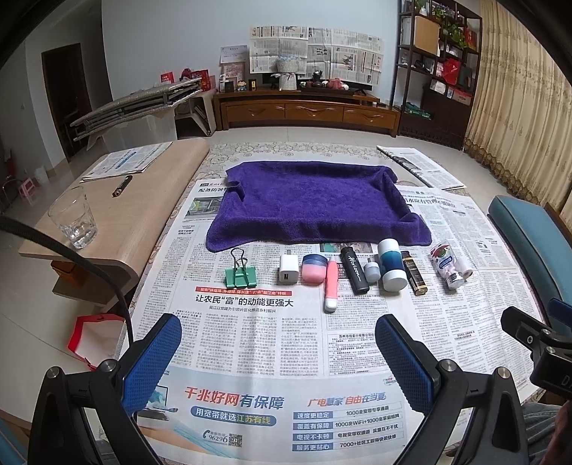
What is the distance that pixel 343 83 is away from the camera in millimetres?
1862

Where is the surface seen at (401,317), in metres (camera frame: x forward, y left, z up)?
(0.271, -0.158, -0.112)

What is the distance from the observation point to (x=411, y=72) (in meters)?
1.891

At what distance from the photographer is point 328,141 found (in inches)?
72.83

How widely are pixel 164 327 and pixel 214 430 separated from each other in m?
0.184

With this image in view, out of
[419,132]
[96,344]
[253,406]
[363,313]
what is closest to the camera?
[253,406]

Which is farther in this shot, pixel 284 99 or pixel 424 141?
pixel 424 141

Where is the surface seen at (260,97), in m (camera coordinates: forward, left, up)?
(1.948, 0.231, 1.295)

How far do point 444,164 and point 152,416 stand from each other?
247.4 cm

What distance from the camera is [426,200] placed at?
48.3cm

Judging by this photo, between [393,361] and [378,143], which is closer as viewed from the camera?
[393,361]

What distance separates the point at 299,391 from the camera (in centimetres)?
20.7

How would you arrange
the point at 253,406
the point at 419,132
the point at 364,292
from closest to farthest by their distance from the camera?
1. the point at 253,406
2. the point at 364,292
3. the point at 419,132

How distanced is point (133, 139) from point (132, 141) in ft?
0.068

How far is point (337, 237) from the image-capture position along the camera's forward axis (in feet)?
1.205

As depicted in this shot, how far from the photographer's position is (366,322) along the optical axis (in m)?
0.269

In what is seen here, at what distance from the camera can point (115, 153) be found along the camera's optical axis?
60.7 cm

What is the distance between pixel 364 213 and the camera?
1.398ft

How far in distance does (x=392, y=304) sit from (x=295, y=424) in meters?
0.200

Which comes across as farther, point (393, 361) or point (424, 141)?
point (424, 141)

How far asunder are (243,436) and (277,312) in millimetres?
160

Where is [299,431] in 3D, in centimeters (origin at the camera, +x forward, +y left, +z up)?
(17.2, -1.6, -20.2)

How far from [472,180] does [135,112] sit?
275.6 centimetres
